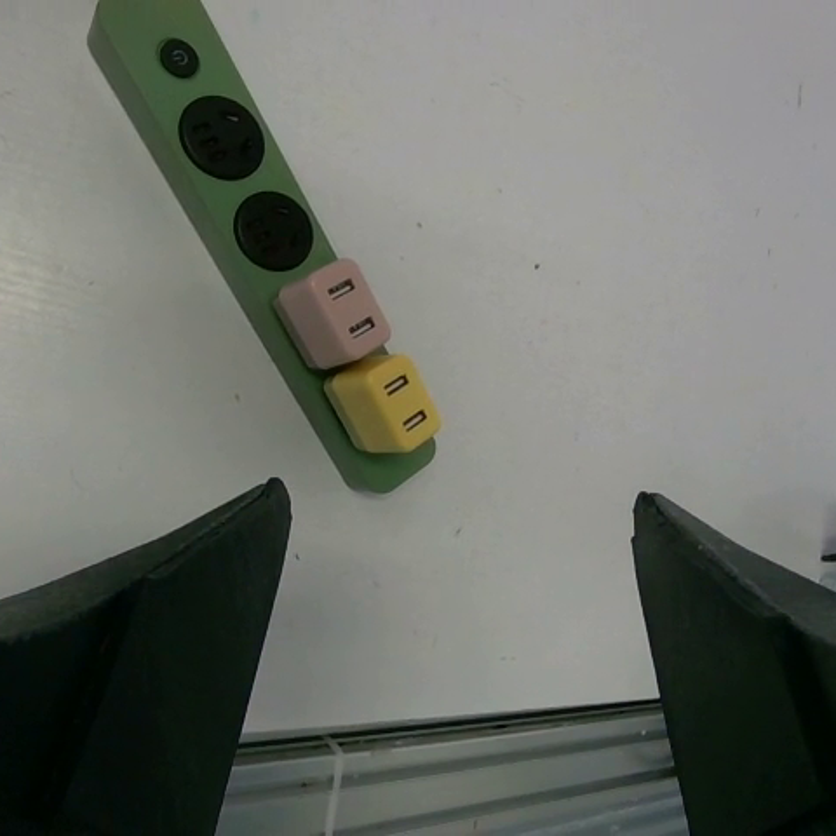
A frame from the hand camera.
Input: To push the green power strip aside, should the gripper travel along the right or left part of the frame?
Output: left
Input: If the yellow plug were spun around to face directly away from the green power strip, which side of the picture would it be facing, left or right?
Output: right
Input: If the image is covered over from the bottom upward, is the green power strip hidden before the yellow plug?
Output: no
Input: Which direction, right or left, in the camera's frame, would you tell someone to slide the yellow plug so it sits level with the gripper side to side?
Output: right
Input: Pulling a blind down over this picture from the top, which disappears first: the yellow plug or the green power strip?
Output: the green power strip
